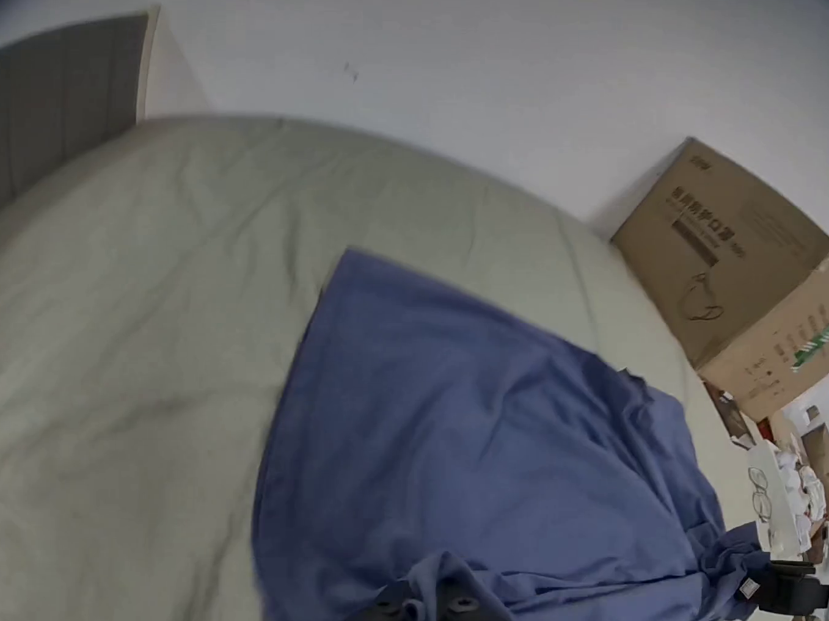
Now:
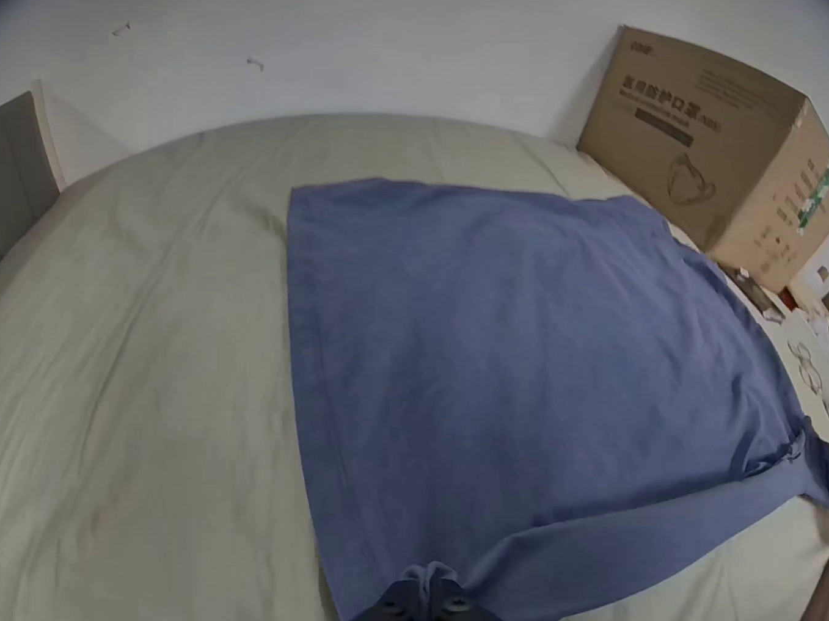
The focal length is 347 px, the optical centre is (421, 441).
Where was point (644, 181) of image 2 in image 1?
[660, 287]
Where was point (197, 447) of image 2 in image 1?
[199, 415]
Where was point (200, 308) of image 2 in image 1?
[232, 296]
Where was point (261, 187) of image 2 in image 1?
[316, 199]
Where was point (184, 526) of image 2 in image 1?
[170, 475]
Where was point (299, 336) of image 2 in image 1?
[308, 351]
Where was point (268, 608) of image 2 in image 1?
[220, 561]
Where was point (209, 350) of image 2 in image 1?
[231, 337]
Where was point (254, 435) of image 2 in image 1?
[248, 421]
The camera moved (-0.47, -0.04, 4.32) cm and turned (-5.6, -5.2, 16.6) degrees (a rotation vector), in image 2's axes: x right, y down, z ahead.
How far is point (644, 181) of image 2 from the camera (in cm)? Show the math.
Match in image 1: (660, 287)
Lens distortion: too large to triangulate
Depth ~ 59.9 cm
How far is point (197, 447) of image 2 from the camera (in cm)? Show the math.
Match in image 1: (199, 415)
Lens distortion: too large to triangulate
Depth ~ 17.3 cm
